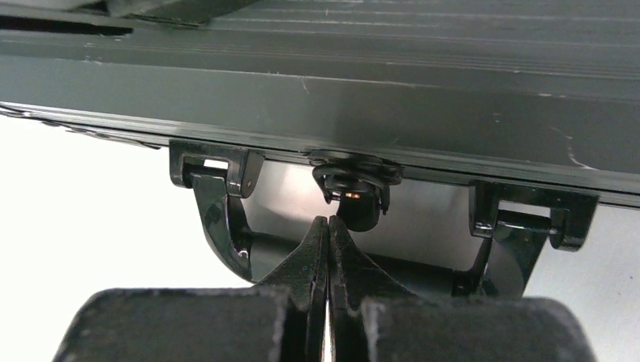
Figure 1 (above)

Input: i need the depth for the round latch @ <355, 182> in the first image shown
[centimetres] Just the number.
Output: 12.1
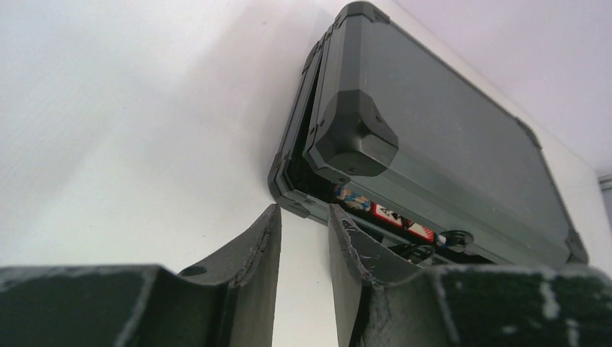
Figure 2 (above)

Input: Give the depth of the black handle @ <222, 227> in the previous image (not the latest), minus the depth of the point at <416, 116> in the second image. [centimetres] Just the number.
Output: -10.3
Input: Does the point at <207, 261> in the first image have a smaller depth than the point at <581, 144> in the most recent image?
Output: Yes.
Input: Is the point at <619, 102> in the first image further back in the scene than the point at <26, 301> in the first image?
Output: No.
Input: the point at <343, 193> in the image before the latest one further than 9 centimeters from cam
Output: Yes.
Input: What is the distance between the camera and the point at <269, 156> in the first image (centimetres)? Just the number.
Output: 15.0
